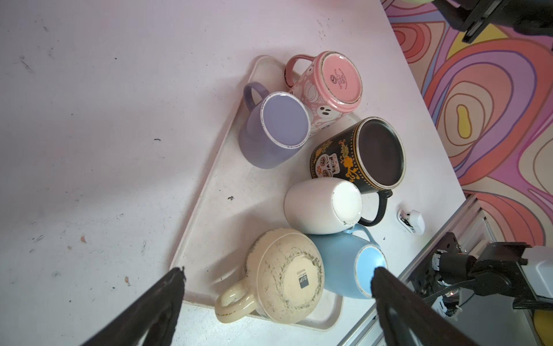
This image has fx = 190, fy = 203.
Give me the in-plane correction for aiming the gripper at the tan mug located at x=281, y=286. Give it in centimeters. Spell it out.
zero centimetres right and eleven centimetres down
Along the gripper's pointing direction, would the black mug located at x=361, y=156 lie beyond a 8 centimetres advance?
yes
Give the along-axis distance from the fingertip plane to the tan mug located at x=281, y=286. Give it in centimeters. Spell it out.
seven centimetres
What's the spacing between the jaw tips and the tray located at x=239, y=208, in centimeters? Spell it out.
twenty centimetres
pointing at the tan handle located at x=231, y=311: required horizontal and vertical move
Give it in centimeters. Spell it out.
five centimetres left and thirteen centimetres down
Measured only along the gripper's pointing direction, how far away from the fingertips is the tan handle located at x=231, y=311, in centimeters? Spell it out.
six centimetres
